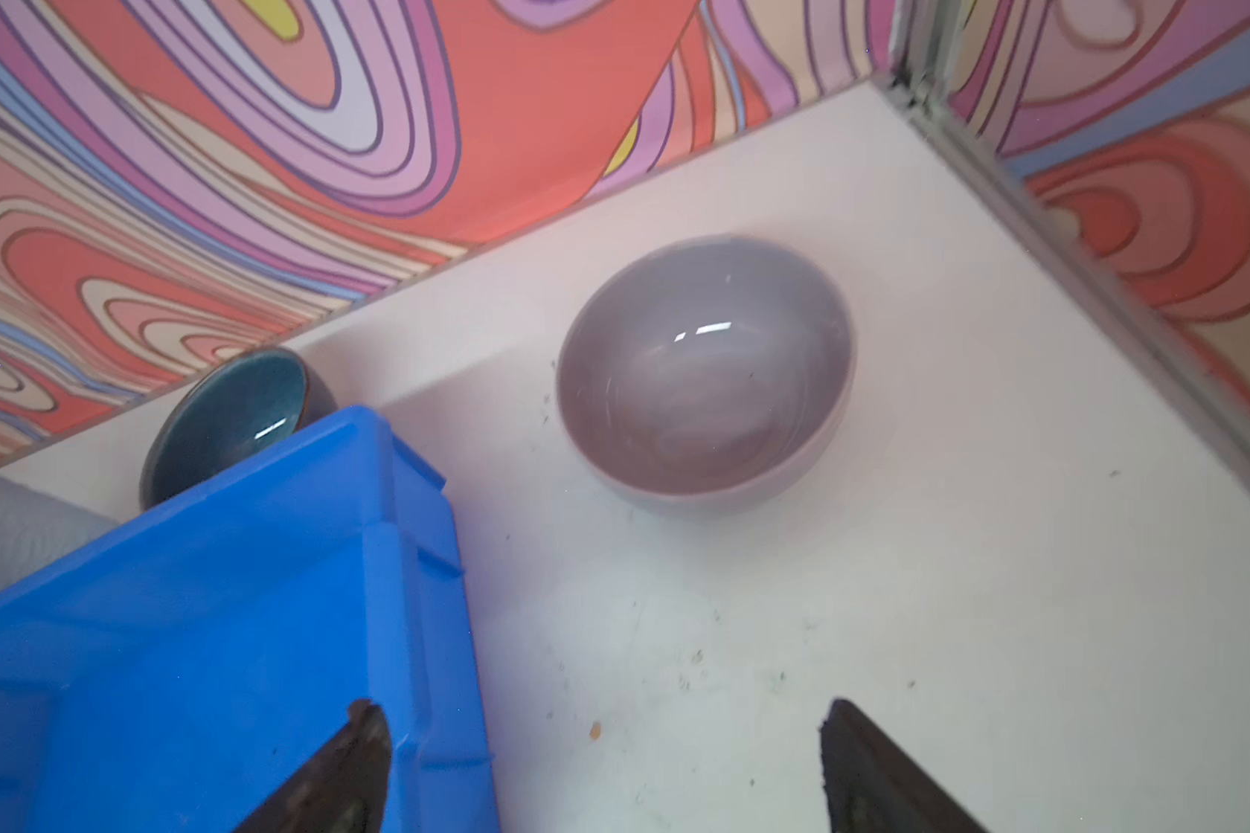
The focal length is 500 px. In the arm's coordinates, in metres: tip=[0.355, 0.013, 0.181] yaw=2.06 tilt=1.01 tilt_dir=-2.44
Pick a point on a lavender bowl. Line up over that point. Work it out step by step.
Lavender bowl: pixel (705, 372)
Going straight down, the gripper lands at: (721, 735)
Error right in the image ≈ 0.013 m (measured in the arm's xy plane; from this camera angle, the point appears left of the landing spot)
Error up in the image ≈ 0.195 m
Image right, in the arm's axes = (cos(yaw), sin(yaw)) = (cos(2.06), sin(2.06)) = (-0.470, 0.883)
Image up, in the arm's axes = (-sin(yaw), cos(yaw)) = (-0.883, -0.470)
Move = error right × image right + error up × image up = 0.013 × (-0.470, 0.883) + 0.195 × (-0.883, -0.470) = (-0.178, -0.080) m
Goal = tip + move = (0.355, 0.013) + (-0.178, -0.080) = (0.177, -0.067) m
Length of the move = √((-0.178)² + (-0.080)²) = 0.195 m
Lined up before moving (within 0.02 m)? 0.195 ≥ 0.02, so no
